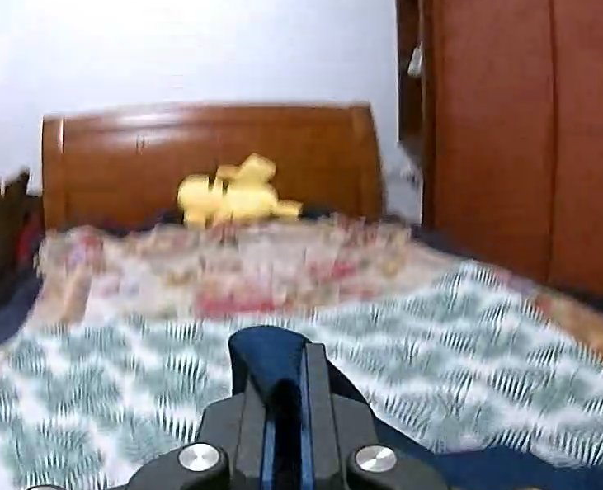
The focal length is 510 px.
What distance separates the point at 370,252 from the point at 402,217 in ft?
1.480

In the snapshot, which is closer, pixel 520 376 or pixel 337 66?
pixel 520 376

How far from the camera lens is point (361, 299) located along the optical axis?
123.8 cm

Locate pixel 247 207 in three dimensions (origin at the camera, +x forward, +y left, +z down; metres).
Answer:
(1.806, 0.190, -0.133)

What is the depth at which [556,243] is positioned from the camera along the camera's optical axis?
125.8 cm

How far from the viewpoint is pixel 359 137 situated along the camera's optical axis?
2.123 m

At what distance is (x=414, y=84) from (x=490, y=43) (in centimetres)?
60.3

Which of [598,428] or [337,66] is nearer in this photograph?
[598,428]

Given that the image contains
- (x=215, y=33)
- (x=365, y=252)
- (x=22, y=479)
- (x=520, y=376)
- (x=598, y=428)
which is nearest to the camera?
(x=22, y=479)

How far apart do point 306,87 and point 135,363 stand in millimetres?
1516

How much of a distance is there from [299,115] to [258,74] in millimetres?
243

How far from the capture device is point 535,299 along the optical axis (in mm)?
1043

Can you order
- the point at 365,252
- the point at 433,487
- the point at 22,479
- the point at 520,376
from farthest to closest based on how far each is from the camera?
the point at 365,252 → the point at 520,376 → the point at 22,479 → the point at 433,487

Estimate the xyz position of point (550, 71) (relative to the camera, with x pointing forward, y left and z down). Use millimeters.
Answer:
(1195, -670, -460)

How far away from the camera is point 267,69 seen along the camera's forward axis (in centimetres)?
201.7

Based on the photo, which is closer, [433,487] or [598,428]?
[433,487]

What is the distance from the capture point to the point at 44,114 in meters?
1.789

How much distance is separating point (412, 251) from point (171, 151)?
0.995m

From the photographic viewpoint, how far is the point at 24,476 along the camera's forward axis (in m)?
0.547

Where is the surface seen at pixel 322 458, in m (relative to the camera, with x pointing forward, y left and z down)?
(0.088, -0.004, 0.039)

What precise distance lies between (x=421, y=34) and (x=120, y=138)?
4.002ft

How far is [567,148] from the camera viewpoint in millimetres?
1178

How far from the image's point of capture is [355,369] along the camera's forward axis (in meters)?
0.884
